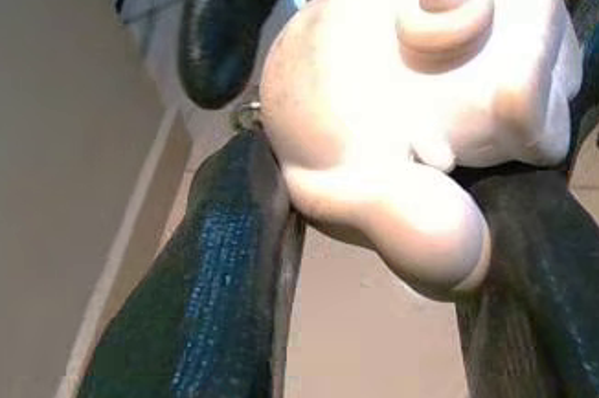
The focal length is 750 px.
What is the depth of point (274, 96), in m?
0.092
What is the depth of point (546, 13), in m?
0.087
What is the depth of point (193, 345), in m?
0.061
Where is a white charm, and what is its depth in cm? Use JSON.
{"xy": [412, 85], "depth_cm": 8.4}
